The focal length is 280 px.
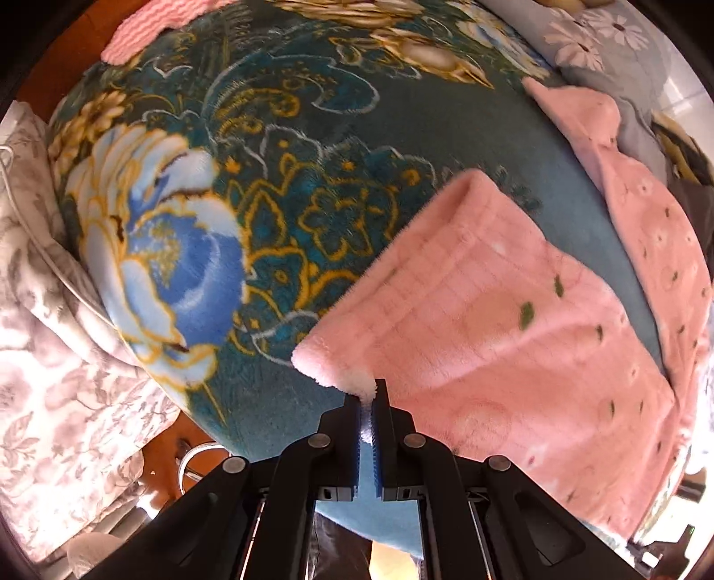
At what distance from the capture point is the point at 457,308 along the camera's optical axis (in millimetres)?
140

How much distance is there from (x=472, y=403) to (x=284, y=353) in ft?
0.345

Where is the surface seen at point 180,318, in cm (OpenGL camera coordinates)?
(-10.9, -0.1, -13.8)

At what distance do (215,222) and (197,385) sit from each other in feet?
0.319

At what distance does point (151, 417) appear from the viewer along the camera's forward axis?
1.184 feet

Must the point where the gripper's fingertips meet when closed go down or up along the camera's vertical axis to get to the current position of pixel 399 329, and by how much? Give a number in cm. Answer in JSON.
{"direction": "up", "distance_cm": 2.9}

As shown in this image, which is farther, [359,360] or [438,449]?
[359,360]

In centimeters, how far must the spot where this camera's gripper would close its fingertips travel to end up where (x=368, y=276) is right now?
5.5

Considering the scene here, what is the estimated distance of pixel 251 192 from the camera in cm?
13.4

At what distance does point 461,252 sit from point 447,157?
0.230 feet

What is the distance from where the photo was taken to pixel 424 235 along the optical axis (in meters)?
0.140

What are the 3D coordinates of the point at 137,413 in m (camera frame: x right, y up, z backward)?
(-0.361, -0.155, -0.308)

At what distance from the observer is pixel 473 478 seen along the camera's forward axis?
0.065 meters

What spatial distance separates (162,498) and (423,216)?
910mm

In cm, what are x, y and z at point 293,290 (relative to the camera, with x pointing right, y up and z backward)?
(-3.6, 1.3, -13.8)

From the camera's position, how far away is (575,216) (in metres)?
0.178

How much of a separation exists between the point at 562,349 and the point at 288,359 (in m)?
0.174

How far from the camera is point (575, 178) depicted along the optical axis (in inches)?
7.15

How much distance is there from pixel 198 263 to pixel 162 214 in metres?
0.049

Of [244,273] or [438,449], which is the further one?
[244,273]

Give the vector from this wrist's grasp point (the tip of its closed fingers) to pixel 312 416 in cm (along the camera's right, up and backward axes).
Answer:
(-2.8, -2.0, -1.1)

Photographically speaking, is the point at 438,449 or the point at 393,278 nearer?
the point at 438,449

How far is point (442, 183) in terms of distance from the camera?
0.499ft

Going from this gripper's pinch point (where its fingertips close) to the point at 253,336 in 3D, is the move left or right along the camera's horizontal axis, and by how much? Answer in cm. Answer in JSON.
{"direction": "left", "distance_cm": 5.9}

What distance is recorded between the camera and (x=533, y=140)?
17.3cm
